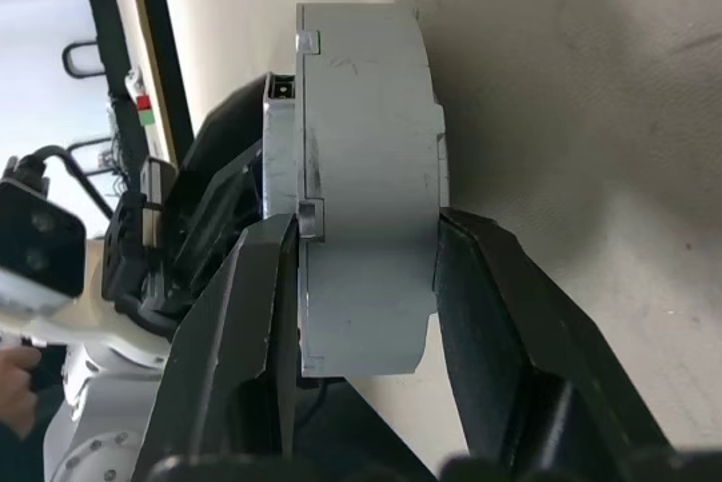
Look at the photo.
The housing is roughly 1.0 inches across.
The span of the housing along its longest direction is 3.1 inches.
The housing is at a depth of 3.7 inches.
